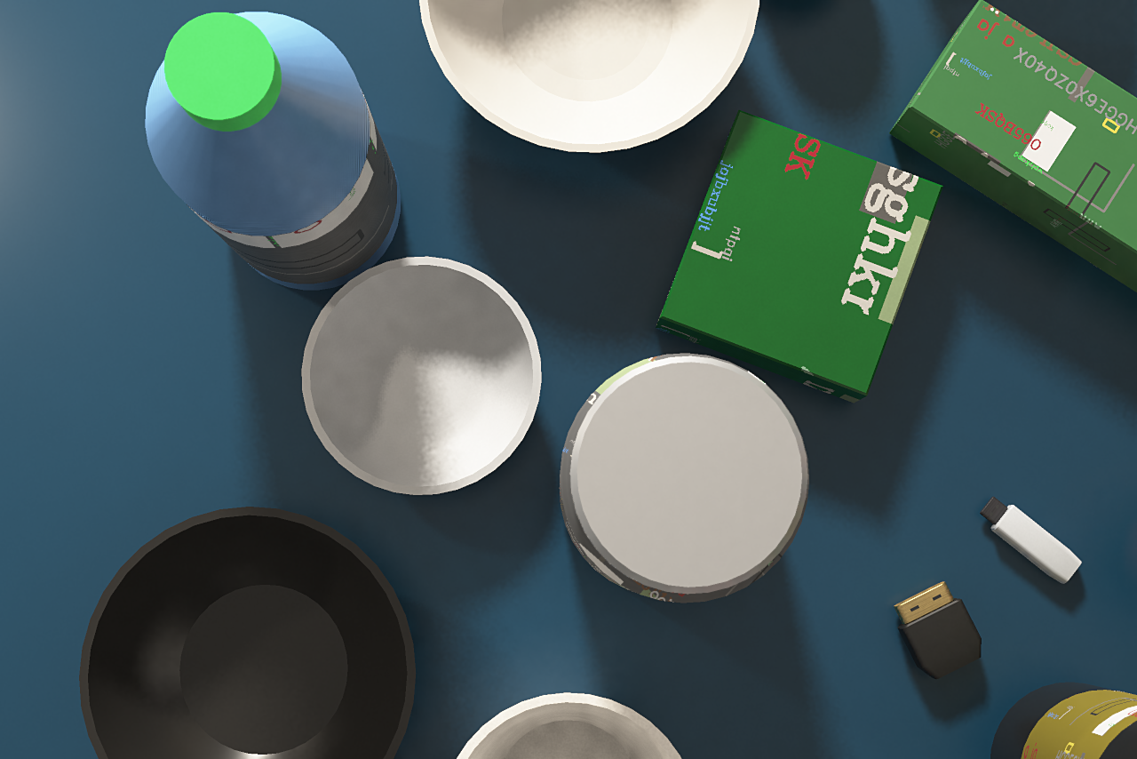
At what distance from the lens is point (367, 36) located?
2.142ft

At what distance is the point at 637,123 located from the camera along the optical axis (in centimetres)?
62.9

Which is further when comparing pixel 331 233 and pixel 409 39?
pixel 409 39

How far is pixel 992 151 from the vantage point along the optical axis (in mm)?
611

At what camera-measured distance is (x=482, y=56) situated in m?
0.638

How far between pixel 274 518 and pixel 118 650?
74mm

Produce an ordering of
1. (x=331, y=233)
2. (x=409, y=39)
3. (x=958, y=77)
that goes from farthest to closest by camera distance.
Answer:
(x=409, y=39), (x=958, y=77), (x=331, y=233)

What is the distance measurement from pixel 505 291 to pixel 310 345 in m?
0.073

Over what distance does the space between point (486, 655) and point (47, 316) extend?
20.7 centimetres

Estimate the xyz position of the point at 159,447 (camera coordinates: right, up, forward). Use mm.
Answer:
(-152, -25, 636)

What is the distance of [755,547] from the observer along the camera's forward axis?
50.8cm

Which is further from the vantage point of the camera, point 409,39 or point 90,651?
point 409,39

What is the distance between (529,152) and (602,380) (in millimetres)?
91

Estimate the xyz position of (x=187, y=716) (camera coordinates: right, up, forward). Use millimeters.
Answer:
(-138, -122, 620)

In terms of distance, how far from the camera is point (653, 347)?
0.641 m

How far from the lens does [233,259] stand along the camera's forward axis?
2.111 ft

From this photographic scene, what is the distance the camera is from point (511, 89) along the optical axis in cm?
63.9
